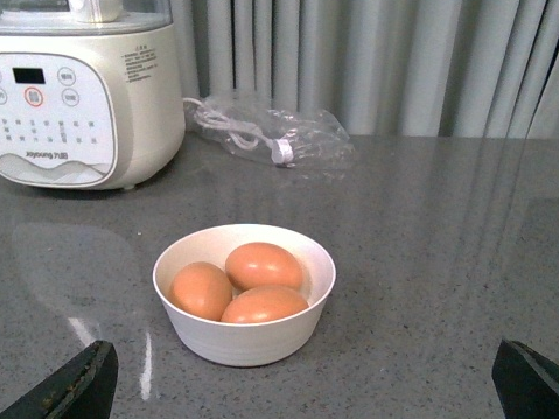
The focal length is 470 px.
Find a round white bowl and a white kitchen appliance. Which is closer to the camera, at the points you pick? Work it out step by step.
Round white bowl: at (270, 342), depth ≈ 27.0 cm
White kitchen appliance: at (72, 81), depth ≈ 42.5 cm
Comparison: 27.0 < 42.5
Closer to the camera: round white bowl
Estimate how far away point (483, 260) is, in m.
0.40
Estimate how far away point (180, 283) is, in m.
0.30
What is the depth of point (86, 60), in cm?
41.8
